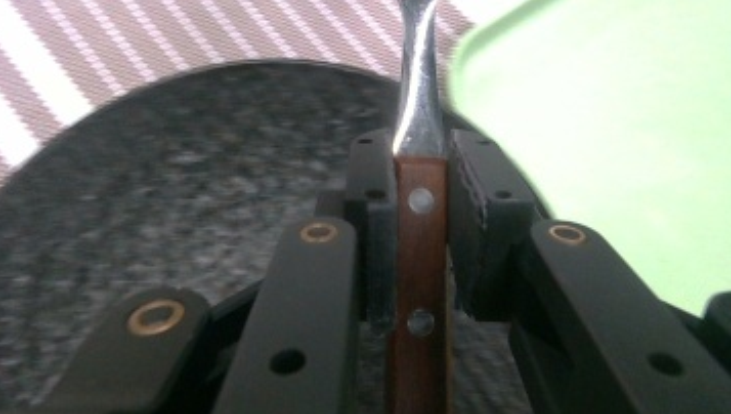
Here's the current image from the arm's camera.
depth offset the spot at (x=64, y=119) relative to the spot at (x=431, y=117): 0.069 m
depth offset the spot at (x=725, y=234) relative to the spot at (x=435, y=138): 0.077 m
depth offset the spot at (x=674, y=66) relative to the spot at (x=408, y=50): 0.094 m
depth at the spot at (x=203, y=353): 0.064 m
